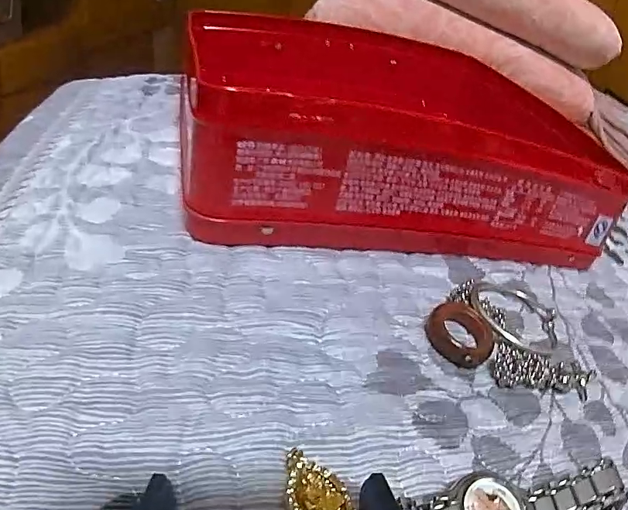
How far is pixel (557, 92) beyond pixel (279, 343) as seen from the camera?
A: 157.3 cm B: 340.8 cm C: 738.3 cm D: 72.6 cm
=> D
What's the range from the camera to pixel (193, 290)?
A: 27.2 cm B: 42.4 cm C: 17.5 cm D: 11.2 cm
=> C
If I'm looking through this camera, how far away is pixel (497, 107)?
A: 58.0 cm B: 23.8 cm C: 37.2 cm
=> C
